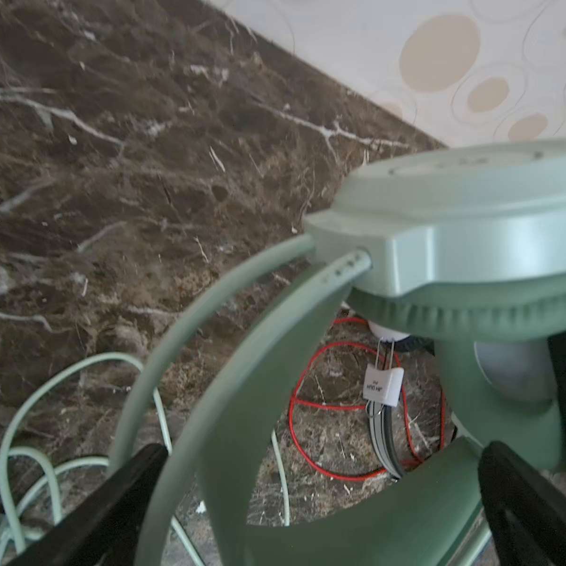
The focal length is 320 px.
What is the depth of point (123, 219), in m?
0.27
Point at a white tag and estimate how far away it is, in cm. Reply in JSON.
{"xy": [383, 387], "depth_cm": 30.5}
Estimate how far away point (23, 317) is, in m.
0.22
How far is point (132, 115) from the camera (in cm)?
29.5
